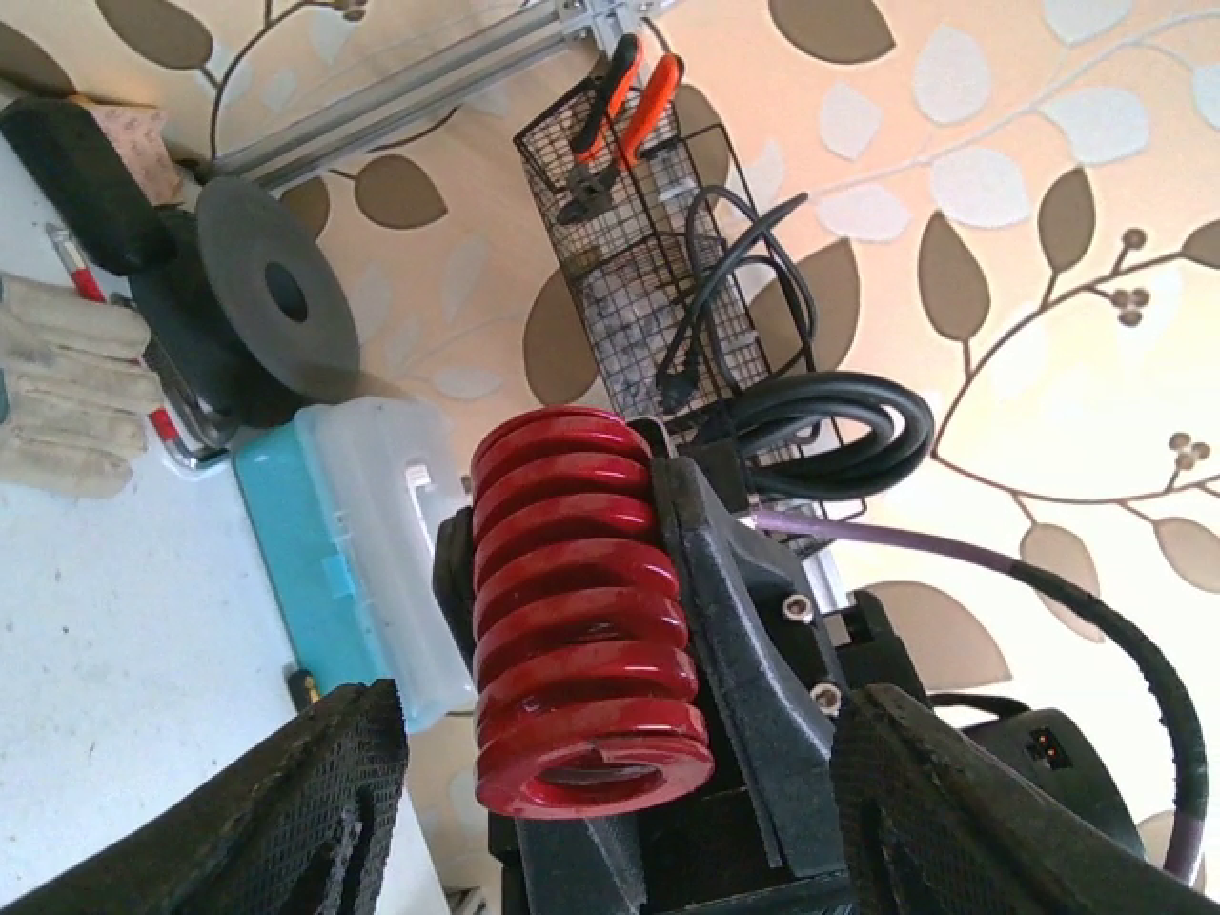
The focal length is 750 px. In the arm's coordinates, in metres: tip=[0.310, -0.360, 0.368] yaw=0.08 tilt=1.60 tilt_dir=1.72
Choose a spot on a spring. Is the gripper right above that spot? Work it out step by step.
Spring: pixel (582, 610)
Spot straight below the gripper: (627, 728)
Gap right in the image ~ -0.015 m
Gap up in the image ~ 0.006 m
Image right, in the arm's axes = (cos(yaw), sin(yaw)) = (cos(0.08), sin(0.08)) = (0.997, 0.080)
Image up, in the arm's axes = (-sin(yaw), cos(yaw)) = (-0.080, 0.997)
Move = gap right * image right + gap up * image up = -0.015 * (0.997, 0.080) + 0.006 * (-0.080, 0.997) = (-0.015, 0.005) m
Goal = tip + move = (0.310, -0.360) + (-0.015, 0.005) = (0.295, -0.355) m
Length of the move = sqrt((-0.015)**2 + 0.005**2) = 0.016 m
Lined up (within 0.02 m)? 0.016 < 0.02, so yes
